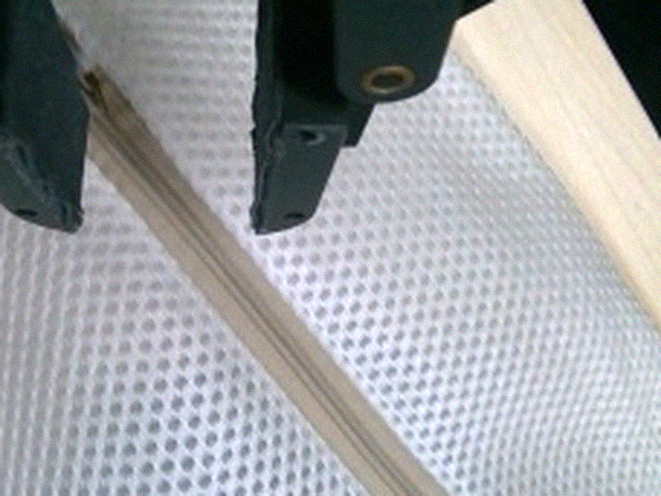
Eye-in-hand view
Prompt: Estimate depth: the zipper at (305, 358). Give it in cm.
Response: ~13.9 cm

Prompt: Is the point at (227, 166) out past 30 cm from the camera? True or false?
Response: false

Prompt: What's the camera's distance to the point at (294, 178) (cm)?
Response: ~8.4 cm

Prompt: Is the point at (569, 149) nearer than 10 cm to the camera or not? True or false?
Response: false

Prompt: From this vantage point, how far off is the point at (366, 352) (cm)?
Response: ~15.2 cm

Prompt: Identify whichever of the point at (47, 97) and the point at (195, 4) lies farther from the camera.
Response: the point at (195, 4)

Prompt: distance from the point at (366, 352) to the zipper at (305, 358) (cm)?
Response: ~1.9 cm

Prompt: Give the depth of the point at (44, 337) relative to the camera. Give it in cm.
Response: ~11.7 cm

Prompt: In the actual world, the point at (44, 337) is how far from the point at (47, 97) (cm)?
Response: ~5.7 cm

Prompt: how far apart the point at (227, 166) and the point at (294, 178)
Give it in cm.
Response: ~4.3 cm

